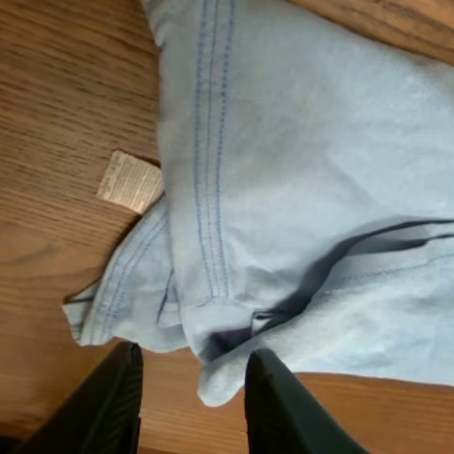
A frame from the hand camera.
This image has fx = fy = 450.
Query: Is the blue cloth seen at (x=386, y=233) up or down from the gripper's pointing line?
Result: Down.
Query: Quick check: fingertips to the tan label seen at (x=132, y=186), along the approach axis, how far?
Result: About 111mm.
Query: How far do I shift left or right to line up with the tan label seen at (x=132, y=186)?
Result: Left: 28mm.
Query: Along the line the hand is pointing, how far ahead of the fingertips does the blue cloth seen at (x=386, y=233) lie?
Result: About 104mm.
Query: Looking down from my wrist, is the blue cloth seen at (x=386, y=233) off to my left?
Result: Nope.
